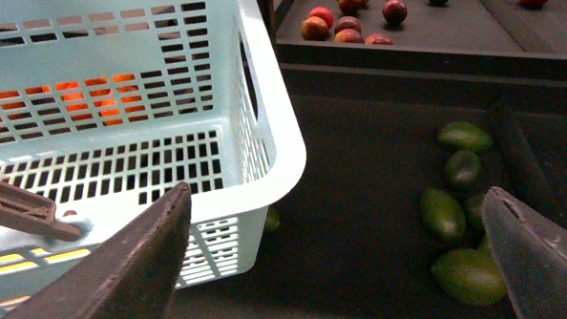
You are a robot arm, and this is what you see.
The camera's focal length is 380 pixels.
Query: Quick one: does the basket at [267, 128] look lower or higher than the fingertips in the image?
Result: higher
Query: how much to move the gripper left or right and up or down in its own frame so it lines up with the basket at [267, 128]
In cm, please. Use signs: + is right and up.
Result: -3.2, -6.1
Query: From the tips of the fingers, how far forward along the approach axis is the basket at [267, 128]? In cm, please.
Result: 13.0
